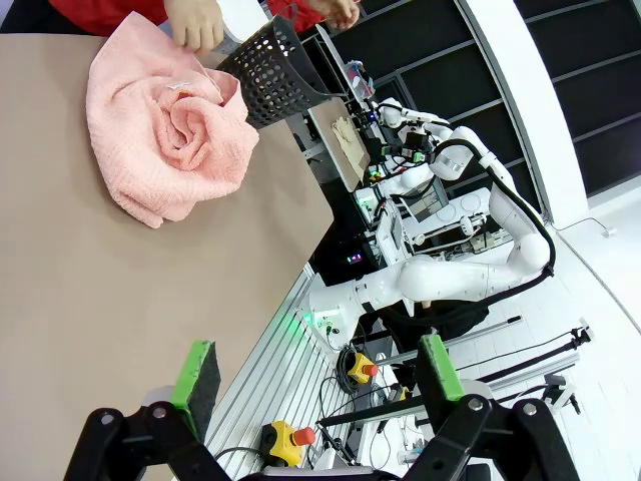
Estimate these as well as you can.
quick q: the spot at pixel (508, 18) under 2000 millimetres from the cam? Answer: no
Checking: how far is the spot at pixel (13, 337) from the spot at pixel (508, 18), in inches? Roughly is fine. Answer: 194 inches
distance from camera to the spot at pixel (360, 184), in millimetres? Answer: 2259 millimetres
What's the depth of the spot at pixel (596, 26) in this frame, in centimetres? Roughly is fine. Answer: 302 centimetres
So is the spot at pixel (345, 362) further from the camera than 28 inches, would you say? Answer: yes
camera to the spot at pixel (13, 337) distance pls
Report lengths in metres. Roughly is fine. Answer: 0.24 metres
